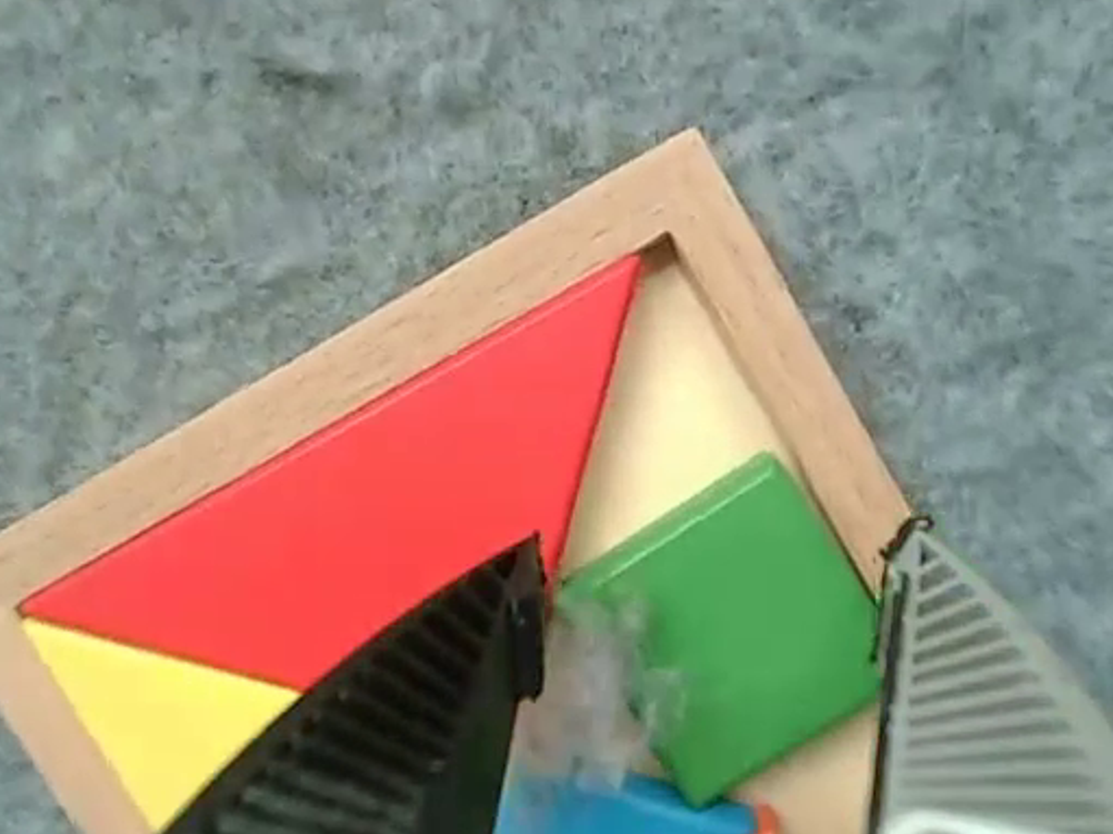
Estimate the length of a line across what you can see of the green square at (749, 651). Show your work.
Real size ≈ 3.6 cm
Edge pixels: (666, 516), (804, 741)
Size in the image = √((804 − 666)² + (741 − 516)²) = 264 px
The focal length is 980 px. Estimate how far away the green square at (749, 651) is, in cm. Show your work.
Depth = focal length × real size ÷ size in the image = 980 × 3.6 ÷ 264 = 13.4 cm
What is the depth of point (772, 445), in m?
0.132
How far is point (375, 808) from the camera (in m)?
0.084
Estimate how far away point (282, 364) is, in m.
0.136
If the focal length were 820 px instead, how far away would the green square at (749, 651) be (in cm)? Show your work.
Depth = focal length × real size ÷ size in the image = 820 × 3.6 ÷ 264 = 11.2 cm
